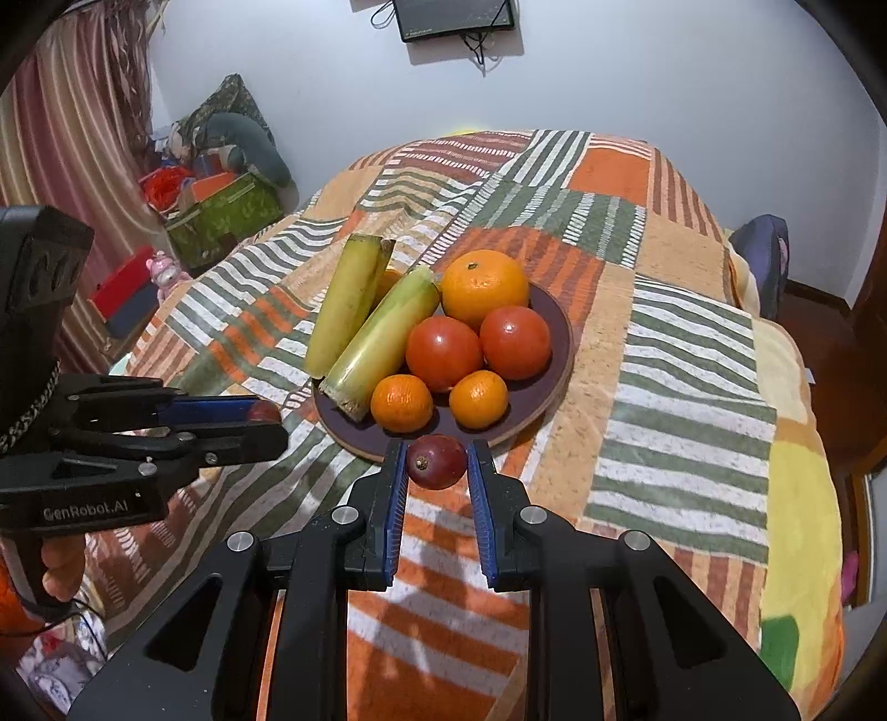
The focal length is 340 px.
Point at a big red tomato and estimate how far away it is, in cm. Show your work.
Location: (515, 336)
Edges: (510, 306), (522, 379)
Size in pixels = sqrt((522 - 510)^2 + (379 - 306)^2) = 74 px
Physical size: about 4.5 cm
Depth = focal length * physical size / size in pixels = 340 * 4.5 / 74 = 20.7 cm
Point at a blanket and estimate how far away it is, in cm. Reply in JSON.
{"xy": [679, 431], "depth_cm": 16.6}
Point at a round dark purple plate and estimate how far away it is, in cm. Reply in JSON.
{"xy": [531, 396], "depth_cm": 19.5}
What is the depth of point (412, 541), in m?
0.15
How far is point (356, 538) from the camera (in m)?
0.07
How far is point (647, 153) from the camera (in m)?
0.42
